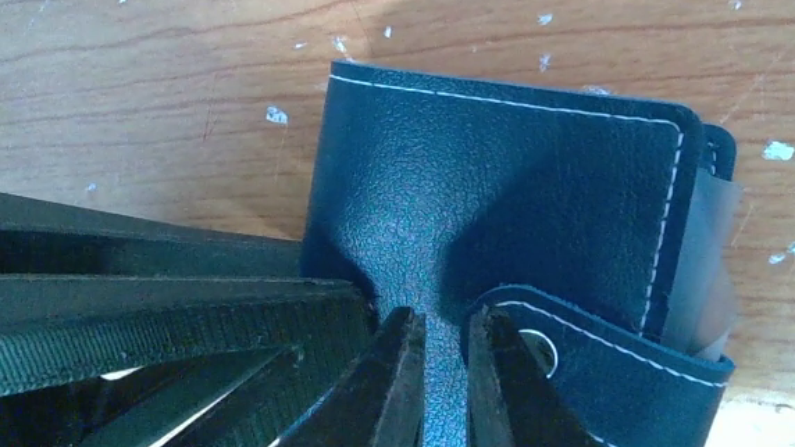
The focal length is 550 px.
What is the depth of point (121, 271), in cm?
10.7
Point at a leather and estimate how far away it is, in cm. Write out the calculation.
Location: (459, 189)
Opposite edges: (302, 259), (666, 305)
Size in the image = √((666 - 302)² + (305 - 259)²) = 367 px
Real size ≈ 7.1 cm
Depth = focal length · real size / size in the image = 550 · 7.1 / 367 = 10.6 cm
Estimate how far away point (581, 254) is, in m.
0.093
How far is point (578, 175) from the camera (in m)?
0.092
